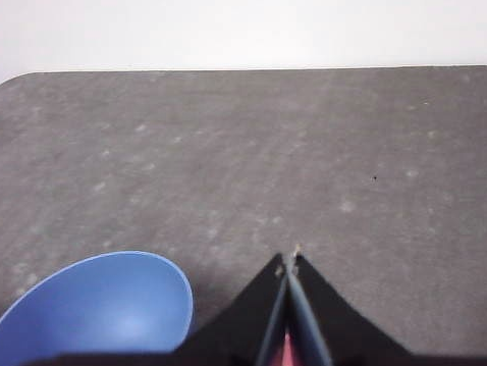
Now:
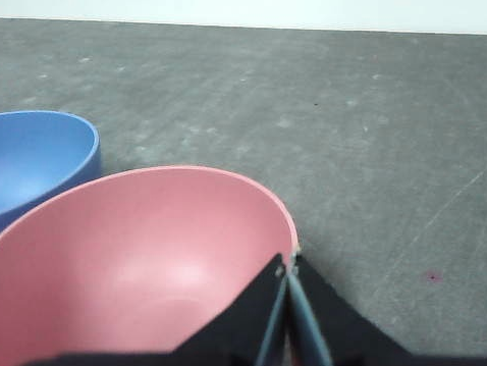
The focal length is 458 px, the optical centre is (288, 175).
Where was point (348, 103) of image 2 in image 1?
[408, 174]
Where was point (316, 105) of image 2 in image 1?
[376, 179]
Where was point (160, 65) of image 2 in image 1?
[214, 131]
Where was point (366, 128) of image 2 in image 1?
[431, 211]
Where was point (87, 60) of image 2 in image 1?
[143, 128]
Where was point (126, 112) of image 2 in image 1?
[193, 199]
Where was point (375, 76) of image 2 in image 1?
[431, 134]
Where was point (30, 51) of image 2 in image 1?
[87, 118]
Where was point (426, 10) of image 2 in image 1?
[475, 42]
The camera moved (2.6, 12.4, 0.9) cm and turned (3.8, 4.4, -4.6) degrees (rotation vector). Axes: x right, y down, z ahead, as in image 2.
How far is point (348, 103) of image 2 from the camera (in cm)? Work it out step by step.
Match in image 1: (408, 174)
Lens distortion: small
Corrected for the turn = (408, 174) rotated by (-3.8, -4.4, 4.6) degrees = (370, 212)
Disparity in y = 212 - 103 = 109 px
Pixels from centre = 212 - 175 = 37 px
Depth = (focal length · move down - pixels from centre · move ahead) / disparity = (458 · 12.4 - 37 · 0.9) / 109 = (5679.2 - 33.3) / 109 = 5645.9 / 109 = 51.8 cm
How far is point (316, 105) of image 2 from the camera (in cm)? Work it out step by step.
Match in image 1: (376, 179)
Lens distortion: small
Corrected for the turn = (376, 179) rotated by (-3.8, -4.4, 4.6) degrees = (338, 215)
Disparity in y = 215 - 105 = 110 px
Pixels from centre = 215 - 175 = 40 px
Depth = (focal length · move down - pixels from centre · move ahead) / disparity = (458 · 12.4 - 40 · 0.9) / 110 = (5679.2 - 36) / 110 = 5643.2 / 110 = 51.3 cm
